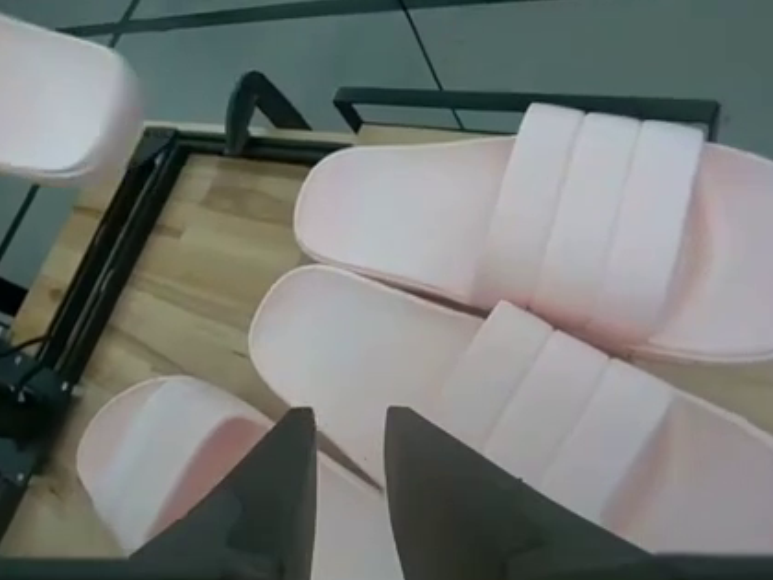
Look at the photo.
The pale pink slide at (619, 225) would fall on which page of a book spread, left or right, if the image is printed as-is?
right
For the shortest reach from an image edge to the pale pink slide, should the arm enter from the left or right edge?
right
